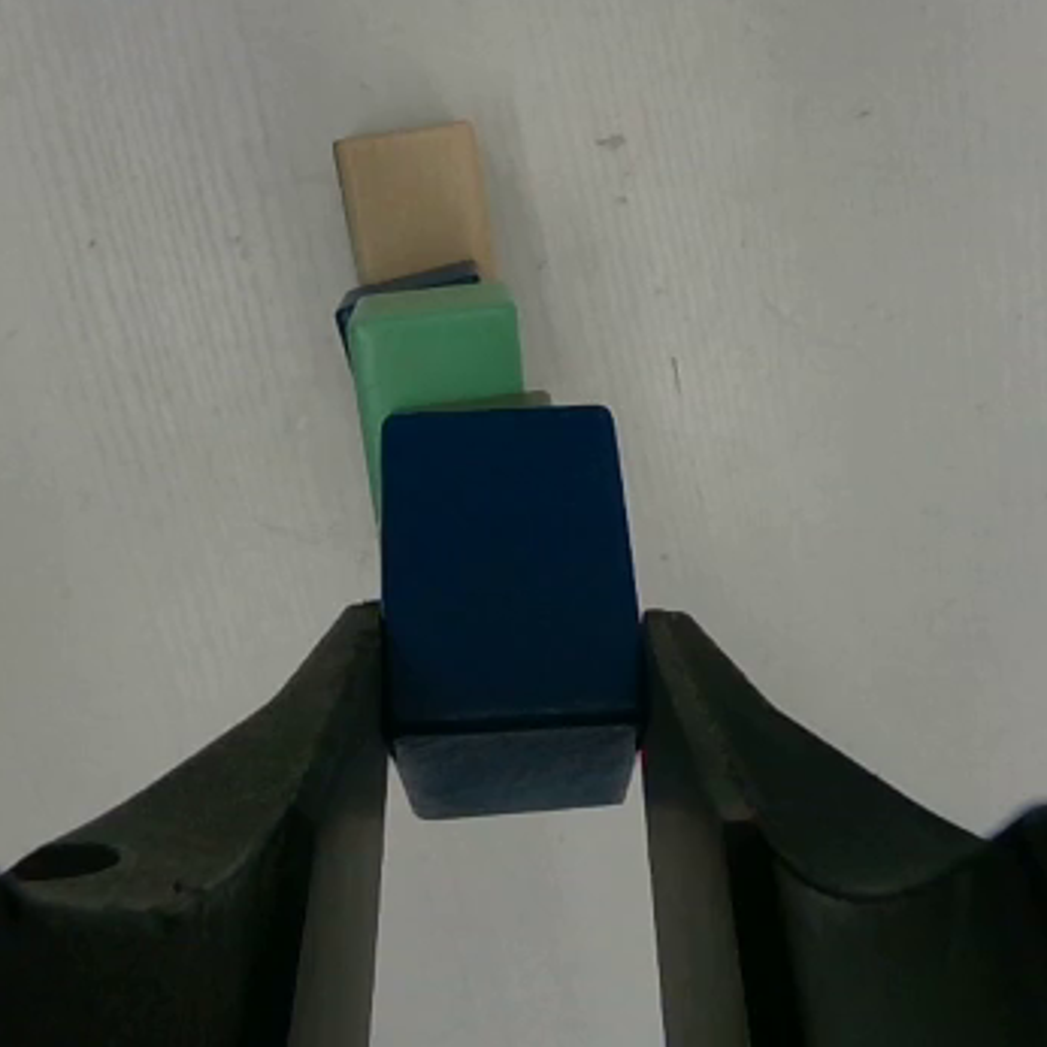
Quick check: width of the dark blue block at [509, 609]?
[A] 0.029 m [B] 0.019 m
[A]
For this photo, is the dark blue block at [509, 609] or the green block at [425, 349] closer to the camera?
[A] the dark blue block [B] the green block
[A]
